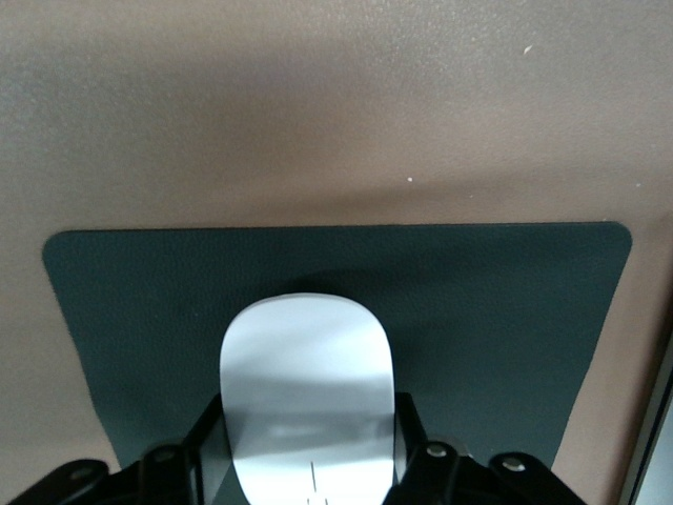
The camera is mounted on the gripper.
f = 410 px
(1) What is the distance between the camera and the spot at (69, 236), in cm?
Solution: 13.6 cm
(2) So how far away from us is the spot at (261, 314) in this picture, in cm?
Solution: 13.2 cm
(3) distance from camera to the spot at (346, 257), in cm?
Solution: 14.5 cm
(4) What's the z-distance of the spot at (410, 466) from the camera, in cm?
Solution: 10.5 cm
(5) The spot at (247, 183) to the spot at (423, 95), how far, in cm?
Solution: 6.1 cm
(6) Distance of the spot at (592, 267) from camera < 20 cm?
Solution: yes
